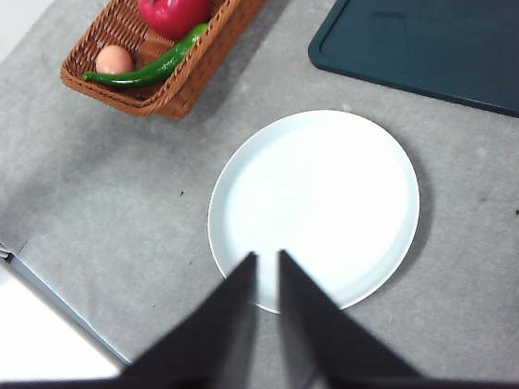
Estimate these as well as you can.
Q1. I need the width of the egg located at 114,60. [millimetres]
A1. 45

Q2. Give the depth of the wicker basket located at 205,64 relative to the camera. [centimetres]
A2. 47.3

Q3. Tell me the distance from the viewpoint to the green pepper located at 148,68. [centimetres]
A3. 49.8

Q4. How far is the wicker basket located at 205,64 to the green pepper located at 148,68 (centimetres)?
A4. 7.5

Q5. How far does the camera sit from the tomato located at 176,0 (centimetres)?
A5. 49.0

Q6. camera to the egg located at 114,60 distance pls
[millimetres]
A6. 540

